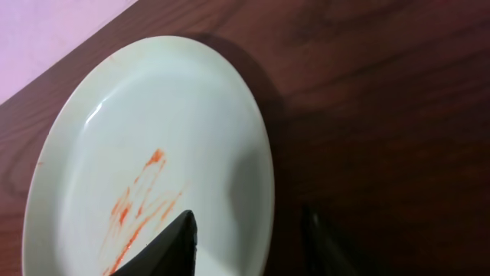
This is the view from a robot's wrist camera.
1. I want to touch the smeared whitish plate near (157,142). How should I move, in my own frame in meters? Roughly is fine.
0.05 m left, 0.00 m up, 0.07 m forward
